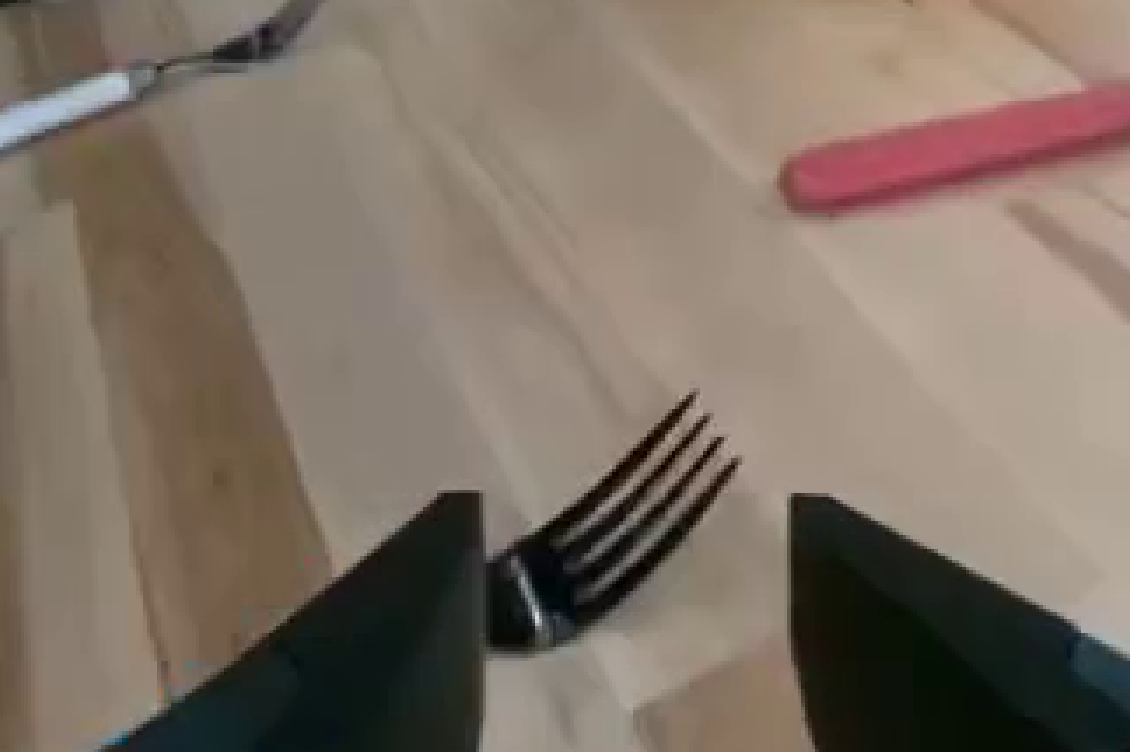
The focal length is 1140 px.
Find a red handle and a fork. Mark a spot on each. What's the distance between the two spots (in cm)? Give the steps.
Red handle: pixel (897, 162), depth ~ 28.4 cm
Fork: pixel (578, 564), depth ~ 23.7 cm
Offset across the image ~ 12.2 cm
Depth offset = 28.4 - 23.7 = 4.7 cm
Total distance = sqrt(offset across the image**2 + depth offset**2) = sqrt(12.2**2 + 4.7**2) = 13.1 cm
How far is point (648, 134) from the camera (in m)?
0.323
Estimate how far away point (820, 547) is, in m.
0.093
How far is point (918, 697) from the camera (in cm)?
7.6
